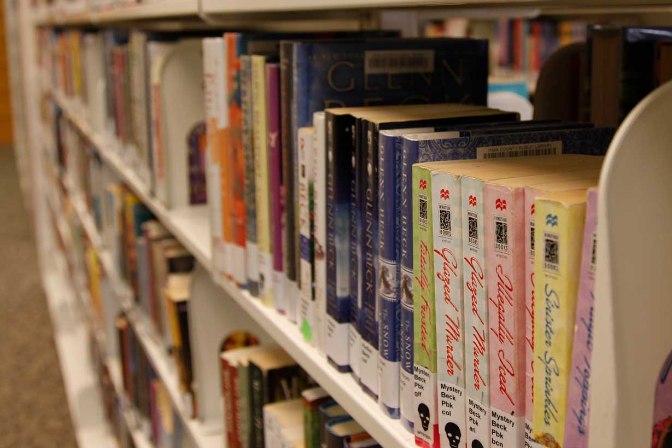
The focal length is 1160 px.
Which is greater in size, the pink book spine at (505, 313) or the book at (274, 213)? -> the book
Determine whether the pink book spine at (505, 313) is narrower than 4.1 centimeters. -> yes
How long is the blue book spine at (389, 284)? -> around 18.9 centimeters
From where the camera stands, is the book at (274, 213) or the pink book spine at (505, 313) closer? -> the pink book spine
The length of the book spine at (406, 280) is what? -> around 19.0 centimeters
